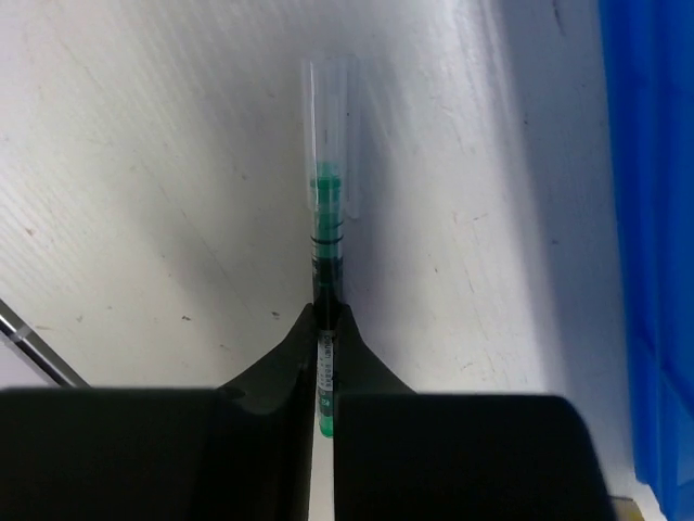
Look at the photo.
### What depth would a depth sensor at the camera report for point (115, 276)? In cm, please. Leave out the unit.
15.1

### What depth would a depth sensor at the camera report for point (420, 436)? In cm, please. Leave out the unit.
3.1

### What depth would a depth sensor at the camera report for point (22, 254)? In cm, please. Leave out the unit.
15.0

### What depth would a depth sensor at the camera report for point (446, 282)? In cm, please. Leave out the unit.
13.7

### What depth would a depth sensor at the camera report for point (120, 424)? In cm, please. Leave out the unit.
3.2

